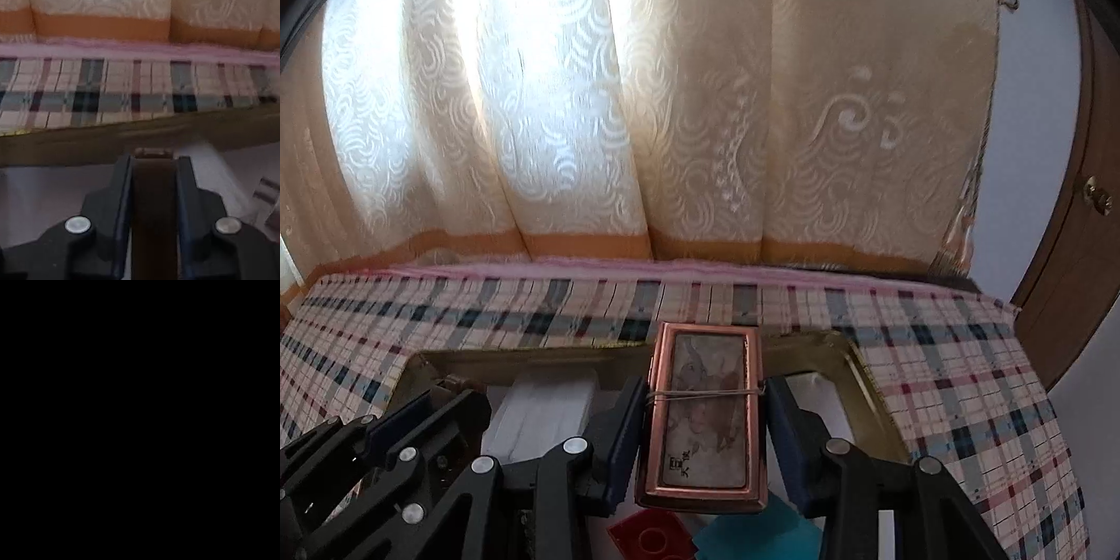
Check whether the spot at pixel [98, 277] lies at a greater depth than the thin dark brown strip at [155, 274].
No.
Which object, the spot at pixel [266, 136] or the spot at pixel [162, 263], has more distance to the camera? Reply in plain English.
The spot at pixel [266, 136] is deeper.
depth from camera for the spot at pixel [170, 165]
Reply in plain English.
109 mm.
